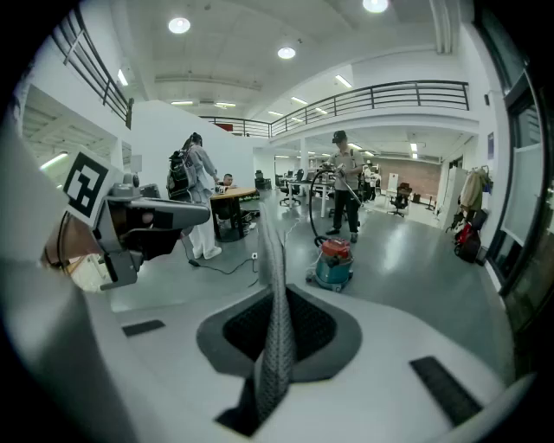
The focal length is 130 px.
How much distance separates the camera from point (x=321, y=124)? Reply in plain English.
Approximately 389 cm.
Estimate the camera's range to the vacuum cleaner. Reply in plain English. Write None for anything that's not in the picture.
About 97 cm from the camera.
